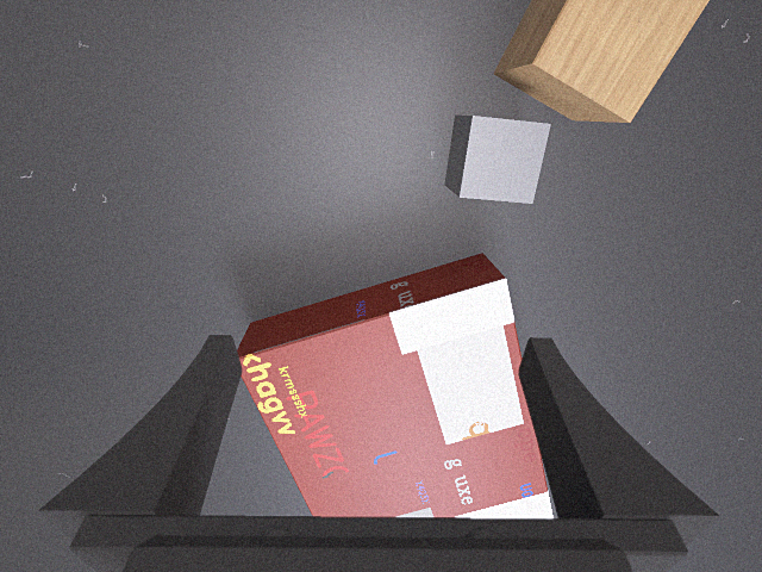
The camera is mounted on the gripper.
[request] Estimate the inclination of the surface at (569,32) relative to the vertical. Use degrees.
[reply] 90 deg
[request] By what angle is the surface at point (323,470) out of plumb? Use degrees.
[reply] 90 deg
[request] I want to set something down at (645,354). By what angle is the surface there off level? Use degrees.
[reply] 0 deg
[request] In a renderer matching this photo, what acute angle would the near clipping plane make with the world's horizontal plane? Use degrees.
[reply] 22 deg
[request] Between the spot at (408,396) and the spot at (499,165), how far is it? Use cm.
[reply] 11.2 centimetres
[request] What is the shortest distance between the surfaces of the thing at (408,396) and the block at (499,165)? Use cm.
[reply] 3.2 centimetres
